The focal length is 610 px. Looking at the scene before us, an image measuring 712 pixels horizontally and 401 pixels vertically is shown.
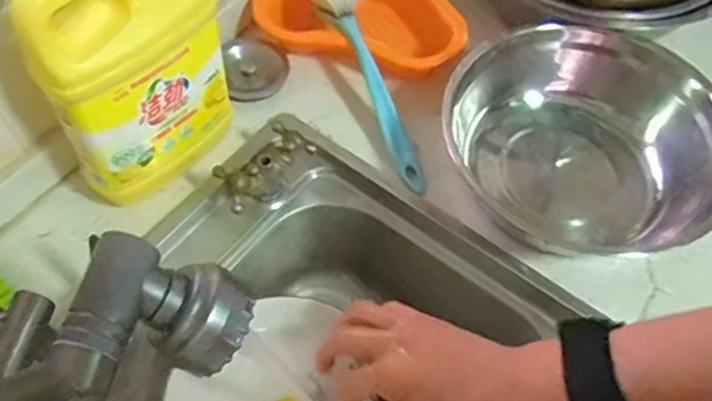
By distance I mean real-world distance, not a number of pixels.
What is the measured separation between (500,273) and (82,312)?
41.2 centimetres

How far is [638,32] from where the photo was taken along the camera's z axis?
621 mm

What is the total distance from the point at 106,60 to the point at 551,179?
42.3 cm

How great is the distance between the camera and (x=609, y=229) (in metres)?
0.61

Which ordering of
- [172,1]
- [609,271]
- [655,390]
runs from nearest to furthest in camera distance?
[655,390], [172,1], [609,271]

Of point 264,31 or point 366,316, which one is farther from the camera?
point 264,31

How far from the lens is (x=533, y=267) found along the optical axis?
0.56 m

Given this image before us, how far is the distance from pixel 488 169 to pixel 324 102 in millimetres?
179

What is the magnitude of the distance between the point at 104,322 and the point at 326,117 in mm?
449

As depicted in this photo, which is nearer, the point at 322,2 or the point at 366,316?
the point at 366,316

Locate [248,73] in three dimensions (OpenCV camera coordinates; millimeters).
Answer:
(-116, -134, 656)

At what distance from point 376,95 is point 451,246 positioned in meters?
0.16

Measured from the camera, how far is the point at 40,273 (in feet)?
1.71

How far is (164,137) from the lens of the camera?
1.720 ft

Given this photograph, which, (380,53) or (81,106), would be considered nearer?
(81,106)

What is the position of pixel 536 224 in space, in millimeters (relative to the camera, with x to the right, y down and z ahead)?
(172, 25, 611)

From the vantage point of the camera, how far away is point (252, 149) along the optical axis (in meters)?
0.61

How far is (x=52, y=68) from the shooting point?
0.41m

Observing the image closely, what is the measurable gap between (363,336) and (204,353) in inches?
6.64

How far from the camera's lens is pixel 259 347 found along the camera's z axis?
1.457 ft

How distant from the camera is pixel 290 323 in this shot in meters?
0.45

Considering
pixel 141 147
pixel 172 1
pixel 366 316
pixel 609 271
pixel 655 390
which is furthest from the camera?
pixel 609 271

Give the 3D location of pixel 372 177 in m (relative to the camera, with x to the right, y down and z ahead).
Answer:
(0.014, -0.020, 0.599)
